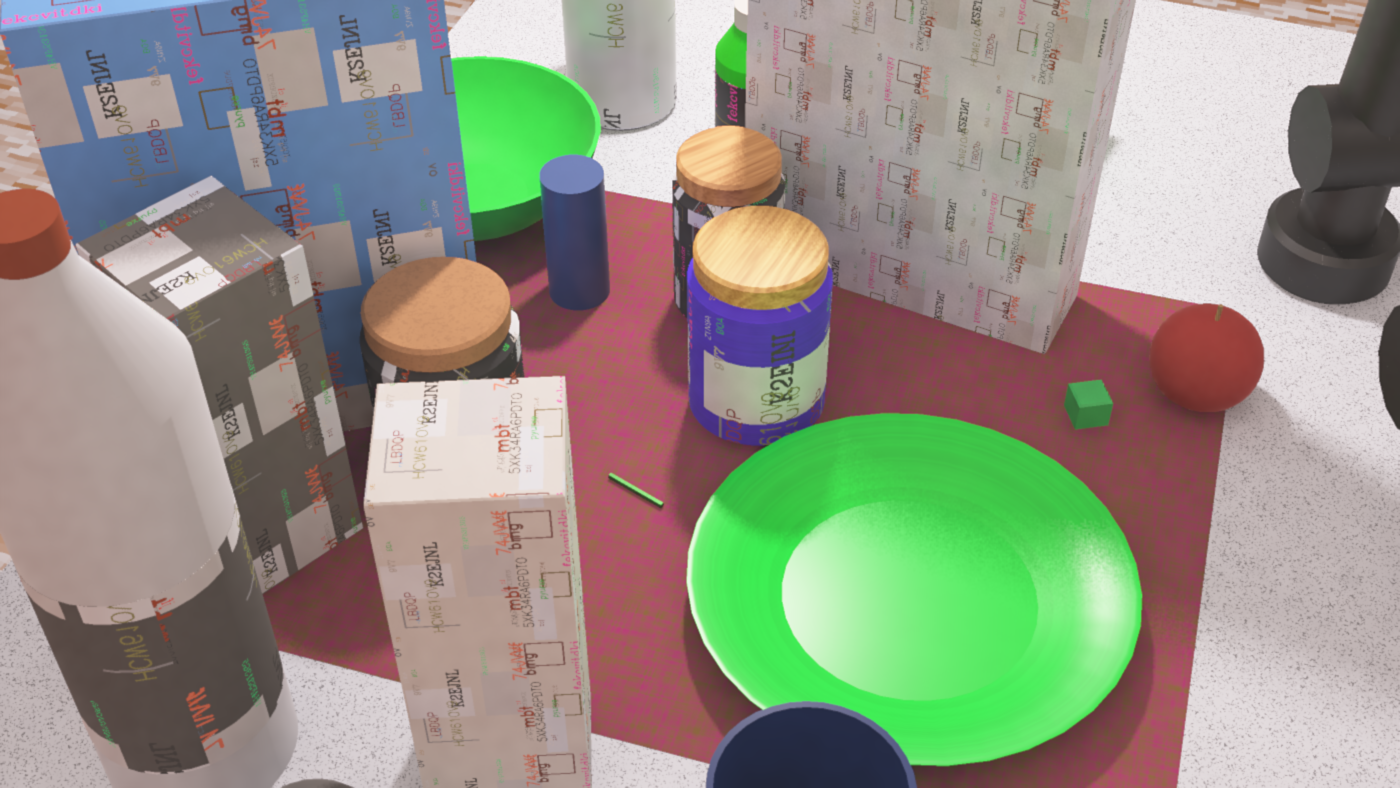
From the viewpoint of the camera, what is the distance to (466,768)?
73.7 cm

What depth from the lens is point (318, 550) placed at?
2.861ft

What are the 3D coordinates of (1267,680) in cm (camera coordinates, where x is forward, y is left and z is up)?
(81.9, -27.2, -13.7)

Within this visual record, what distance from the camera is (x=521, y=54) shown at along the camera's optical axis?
120.7cm

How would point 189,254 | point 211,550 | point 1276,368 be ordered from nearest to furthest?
point 211,550
point 189,254
point 1276,368

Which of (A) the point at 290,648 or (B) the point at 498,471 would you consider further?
(A) the point at 290,648

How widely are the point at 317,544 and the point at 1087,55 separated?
0.46m

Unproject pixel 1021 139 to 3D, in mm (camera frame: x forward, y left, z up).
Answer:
(895, -168, 133)

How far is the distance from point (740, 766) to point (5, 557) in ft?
4.44

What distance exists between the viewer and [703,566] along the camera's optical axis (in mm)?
845

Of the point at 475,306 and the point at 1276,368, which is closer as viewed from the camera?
the point at 475,306

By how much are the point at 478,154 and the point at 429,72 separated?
1.035ft

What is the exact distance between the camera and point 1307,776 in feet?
2.56

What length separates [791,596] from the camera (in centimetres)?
85.1

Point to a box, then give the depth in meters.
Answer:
(247, 362), 0.768 meters

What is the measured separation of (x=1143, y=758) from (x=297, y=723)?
0.39 meters

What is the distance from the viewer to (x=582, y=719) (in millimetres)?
717

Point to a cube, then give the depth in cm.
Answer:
(1088, 404), 92.7 cm

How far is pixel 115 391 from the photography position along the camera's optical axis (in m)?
0.60
